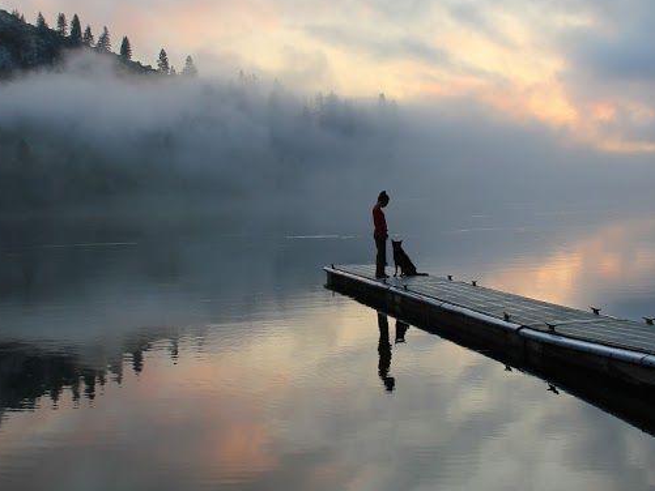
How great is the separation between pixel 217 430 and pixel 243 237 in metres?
65.7

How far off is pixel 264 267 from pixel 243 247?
17349mm

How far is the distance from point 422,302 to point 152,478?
49.3 ft

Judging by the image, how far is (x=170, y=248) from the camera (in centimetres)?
6283

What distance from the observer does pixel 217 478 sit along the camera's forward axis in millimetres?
11510

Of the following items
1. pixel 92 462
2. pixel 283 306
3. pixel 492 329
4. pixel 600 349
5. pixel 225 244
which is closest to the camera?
pixel 92 462

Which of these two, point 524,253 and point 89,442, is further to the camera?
point 524,253

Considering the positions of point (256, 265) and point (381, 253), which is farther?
point (256, 265)

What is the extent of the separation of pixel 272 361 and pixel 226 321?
660cm

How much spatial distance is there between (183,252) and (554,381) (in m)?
43.8

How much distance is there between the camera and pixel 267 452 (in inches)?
498

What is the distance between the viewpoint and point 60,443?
43.2 feet

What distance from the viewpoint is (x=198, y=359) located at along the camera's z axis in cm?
2003

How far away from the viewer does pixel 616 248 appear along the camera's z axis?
5533cm

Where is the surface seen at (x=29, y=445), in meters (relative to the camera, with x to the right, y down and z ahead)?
(-4.63, 3.12, 13.04)

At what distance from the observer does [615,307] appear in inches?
1149

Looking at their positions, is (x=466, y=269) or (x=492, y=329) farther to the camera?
(x=466, y=269)

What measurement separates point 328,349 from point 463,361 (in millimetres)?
3697

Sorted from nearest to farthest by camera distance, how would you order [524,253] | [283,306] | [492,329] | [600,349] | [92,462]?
[92,462] → [600,349] → [492,329] → [283,306] → [524,253]

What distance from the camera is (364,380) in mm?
17717

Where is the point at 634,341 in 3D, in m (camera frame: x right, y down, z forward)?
(6.23, 1.95, 16.71)

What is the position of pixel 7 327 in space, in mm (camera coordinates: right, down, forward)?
(-9765, 2492, 25516)

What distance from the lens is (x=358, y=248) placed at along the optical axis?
62.2 meters
